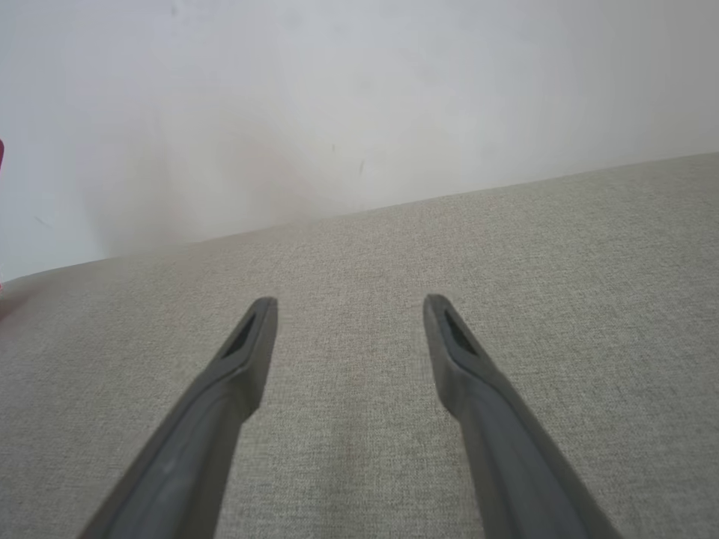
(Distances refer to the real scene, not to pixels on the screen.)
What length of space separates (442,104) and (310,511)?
45.6cm

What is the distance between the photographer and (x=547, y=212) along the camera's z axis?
29.2 centimetres

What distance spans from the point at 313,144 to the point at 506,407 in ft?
1.58

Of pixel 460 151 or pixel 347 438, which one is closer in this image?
pixel 347 438

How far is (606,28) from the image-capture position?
1.304 ft

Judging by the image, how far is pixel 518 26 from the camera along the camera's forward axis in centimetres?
40.6

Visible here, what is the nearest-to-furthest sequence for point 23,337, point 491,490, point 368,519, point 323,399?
point 491,490
point 368,519
point 323,399
point 23,337

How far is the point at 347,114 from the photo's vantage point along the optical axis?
0.48 m

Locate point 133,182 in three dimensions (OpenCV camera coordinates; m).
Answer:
(-0.345, -0.134, 0.557)

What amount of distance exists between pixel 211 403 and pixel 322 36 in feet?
1.55

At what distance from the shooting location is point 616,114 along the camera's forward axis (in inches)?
17.50

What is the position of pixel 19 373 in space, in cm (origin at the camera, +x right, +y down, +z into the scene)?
(-25.0, 7.7, 26.2)

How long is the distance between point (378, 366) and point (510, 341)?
0.227 ft

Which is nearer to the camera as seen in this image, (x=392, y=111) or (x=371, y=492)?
(x=371, y=492)

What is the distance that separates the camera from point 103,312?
12.12 inches

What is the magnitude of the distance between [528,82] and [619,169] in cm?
16.4

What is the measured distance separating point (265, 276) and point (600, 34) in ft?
1.50

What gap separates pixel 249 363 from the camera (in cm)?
8.2

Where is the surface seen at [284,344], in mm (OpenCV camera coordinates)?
(-45, 45, 222)

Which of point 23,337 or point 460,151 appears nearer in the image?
point 23,337

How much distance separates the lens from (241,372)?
79 mm

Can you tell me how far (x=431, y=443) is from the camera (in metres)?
0.15

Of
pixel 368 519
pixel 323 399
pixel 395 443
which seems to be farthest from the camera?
pixel 323 399
